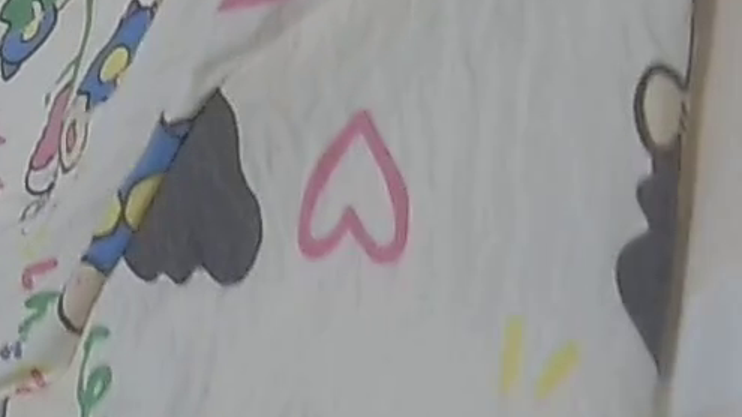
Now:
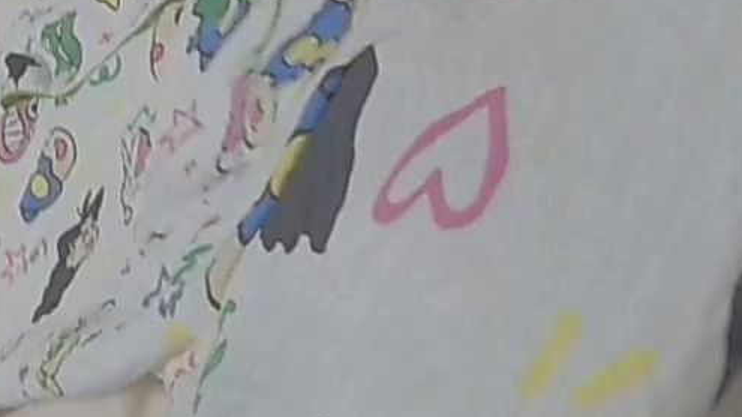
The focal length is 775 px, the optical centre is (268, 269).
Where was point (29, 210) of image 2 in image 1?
out of view
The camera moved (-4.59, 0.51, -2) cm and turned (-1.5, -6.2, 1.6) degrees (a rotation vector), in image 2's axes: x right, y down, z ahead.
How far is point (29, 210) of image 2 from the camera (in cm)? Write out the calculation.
In image 1: out of view, so can't triangulate
Depth by eye ≈ 40.5 cm
